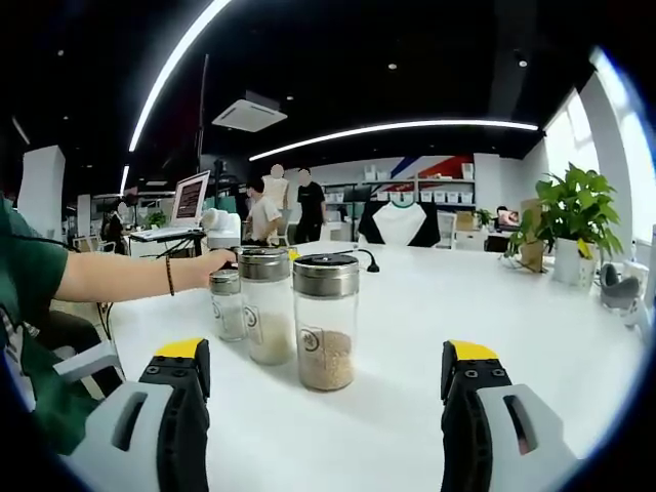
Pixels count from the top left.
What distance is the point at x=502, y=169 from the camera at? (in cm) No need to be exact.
337 cm
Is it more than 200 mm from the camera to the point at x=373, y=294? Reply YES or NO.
YES
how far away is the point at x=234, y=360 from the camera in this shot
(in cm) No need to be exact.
21 cm
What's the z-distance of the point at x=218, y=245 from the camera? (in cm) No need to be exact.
35 cm
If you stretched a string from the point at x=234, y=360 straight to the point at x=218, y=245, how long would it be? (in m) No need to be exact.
0.21 m
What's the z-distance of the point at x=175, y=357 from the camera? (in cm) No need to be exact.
7 cm
